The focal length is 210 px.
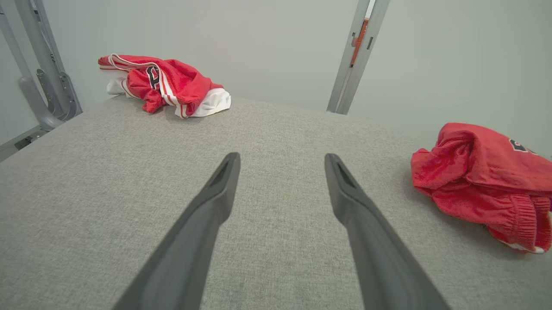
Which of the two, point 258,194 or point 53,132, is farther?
point 53,132

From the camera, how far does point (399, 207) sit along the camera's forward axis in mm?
238

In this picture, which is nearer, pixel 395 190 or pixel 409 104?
pixel 395 190

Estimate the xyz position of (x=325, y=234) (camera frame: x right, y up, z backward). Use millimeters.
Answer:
(48, -83, -201)

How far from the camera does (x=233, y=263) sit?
0.562 ft

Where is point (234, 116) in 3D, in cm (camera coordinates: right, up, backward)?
(-6.9, 5.3, -35.9)

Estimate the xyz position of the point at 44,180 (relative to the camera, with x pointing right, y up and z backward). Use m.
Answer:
(-0.244, -0.034, -0.211)

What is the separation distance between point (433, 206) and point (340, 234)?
0.437ft

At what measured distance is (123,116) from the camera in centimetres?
32.6

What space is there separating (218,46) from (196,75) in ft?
1.29

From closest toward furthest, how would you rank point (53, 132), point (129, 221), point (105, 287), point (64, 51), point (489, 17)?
point (105, 287) → point (129, 221) → point (53, 132) → point (489, 17) → point (64, 51)

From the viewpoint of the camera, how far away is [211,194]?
3.14 inches

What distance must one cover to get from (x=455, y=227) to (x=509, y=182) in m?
0.07

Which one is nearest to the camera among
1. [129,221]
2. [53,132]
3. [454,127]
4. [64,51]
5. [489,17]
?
[129,221]

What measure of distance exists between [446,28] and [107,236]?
2.860 feet

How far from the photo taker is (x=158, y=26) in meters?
0.64

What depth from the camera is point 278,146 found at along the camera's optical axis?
0.30m

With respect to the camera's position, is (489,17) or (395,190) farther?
(489,17)

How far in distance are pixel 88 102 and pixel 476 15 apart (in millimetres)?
1336

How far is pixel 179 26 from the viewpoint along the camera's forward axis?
2.099ft

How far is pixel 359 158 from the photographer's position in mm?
304

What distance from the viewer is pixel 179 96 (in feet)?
0.99

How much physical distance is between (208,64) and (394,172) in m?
0.65
